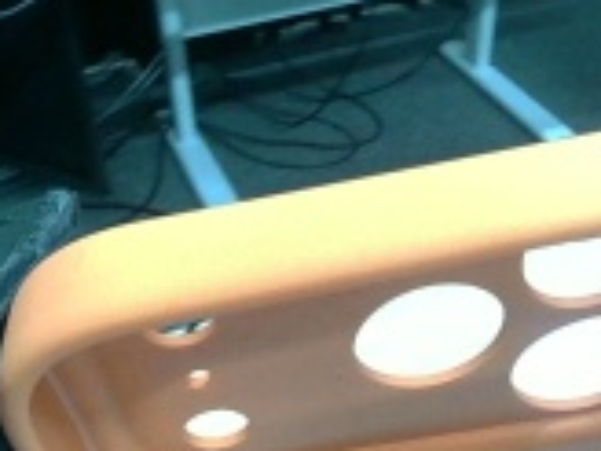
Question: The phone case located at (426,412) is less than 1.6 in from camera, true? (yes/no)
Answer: No

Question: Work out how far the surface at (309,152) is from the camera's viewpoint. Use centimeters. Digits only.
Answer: 173.3

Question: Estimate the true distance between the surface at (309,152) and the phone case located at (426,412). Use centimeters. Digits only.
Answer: 165.7

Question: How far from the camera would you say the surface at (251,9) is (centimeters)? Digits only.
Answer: 167.6

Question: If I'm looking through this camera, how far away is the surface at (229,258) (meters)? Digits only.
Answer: 0.065

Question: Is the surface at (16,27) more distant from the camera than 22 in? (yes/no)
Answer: Yes

